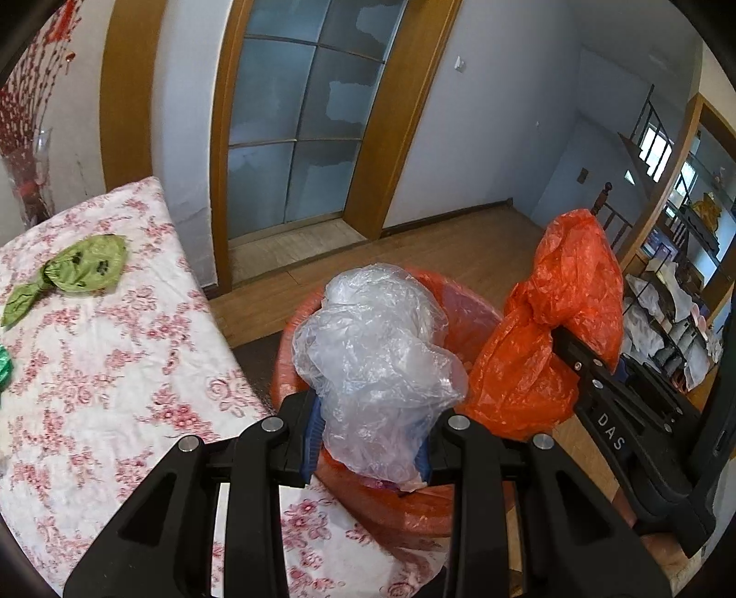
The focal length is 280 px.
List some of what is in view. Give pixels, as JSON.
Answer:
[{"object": "glass-paned door", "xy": [304, 119]}, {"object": "crumpled clear plastic bag", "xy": [373, 354]}, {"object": "red-flowered cloth", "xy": [101, 368]}, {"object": "green bag", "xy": [78, 269]}]

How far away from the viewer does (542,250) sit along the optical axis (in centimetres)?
16.7

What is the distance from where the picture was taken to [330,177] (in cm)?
156.0

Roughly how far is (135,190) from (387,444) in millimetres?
484

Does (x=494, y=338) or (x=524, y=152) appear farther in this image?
(x=524, y=152)

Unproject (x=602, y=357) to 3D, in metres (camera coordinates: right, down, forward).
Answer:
(0.153, 0.038, 0.134)

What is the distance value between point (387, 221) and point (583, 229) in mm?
1667

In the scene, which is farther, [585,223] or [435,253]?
[435,253]

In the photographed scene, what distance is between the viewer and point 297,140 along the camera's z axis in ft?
4.027

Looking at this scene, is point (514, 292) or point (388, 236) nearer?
point (514, 292)

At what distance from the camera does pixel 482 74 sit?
4.194 ft

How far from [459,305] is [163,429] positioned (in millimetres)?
332

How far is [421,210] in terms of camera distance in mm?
1960

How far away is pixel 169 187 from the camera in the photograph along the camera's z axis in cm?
69.6

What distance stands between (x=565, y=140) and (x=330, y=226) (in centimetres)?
468.2

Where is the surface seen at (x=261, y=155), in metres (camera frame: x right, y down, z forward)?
(-0.499, -0.684, 1.161)

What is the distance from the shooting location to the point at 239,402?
16.9 centimetres

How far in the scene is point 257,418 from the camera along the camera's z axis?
165 mm
